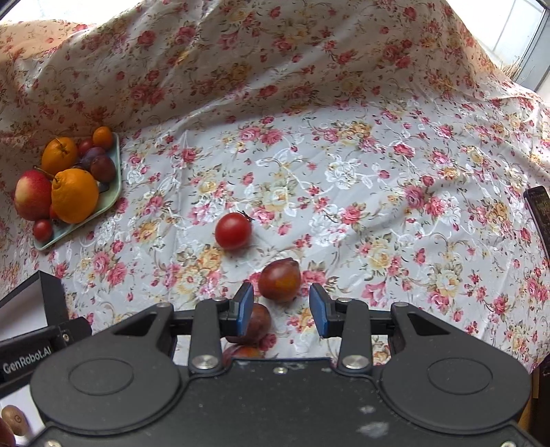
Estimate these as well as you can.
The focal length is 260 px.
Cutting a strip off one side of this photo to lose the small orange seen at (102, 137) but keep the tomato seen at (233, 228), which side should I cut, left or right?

Left

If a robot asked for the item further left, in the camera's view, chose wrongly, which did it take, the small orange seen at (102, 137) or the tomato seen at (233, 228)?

The tomato

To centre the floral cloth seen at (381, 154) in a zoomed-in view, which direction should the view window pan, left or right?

Right

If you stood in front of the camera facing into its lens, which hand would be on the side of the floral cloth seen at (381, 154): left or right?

Left

